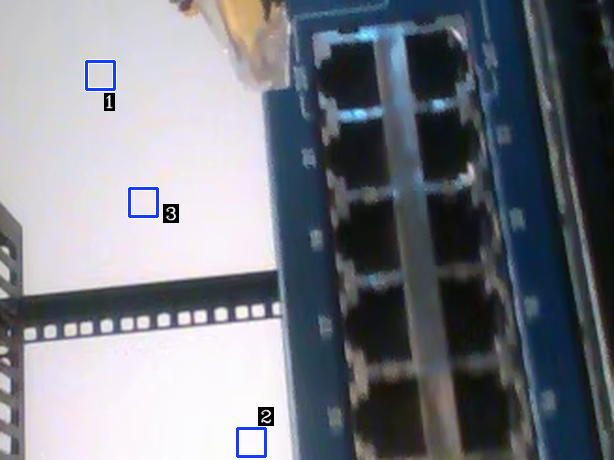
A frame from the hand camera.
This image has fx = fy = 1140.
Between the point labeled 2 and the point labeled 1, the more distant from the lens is the point labeled 1.
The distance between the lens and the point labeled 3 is 3.39 m.
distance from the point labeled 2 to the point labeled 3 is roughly 1.30 m
